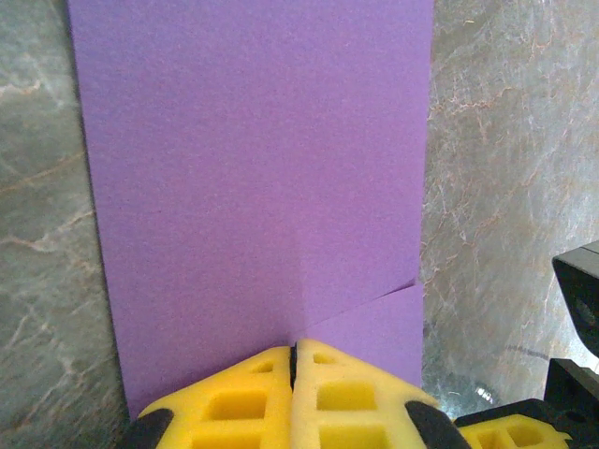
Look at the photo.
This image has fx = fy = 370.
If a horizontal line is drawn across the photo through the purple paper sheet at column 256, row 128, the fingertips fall below it.
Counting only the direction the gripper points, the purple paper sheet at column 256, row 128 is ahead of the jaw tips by 0.014 m.
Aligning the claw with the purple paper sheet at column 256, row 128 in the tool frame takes 0.010 m to the left and 0.056 m up.
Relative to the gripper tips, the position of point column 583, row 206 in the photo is higher.
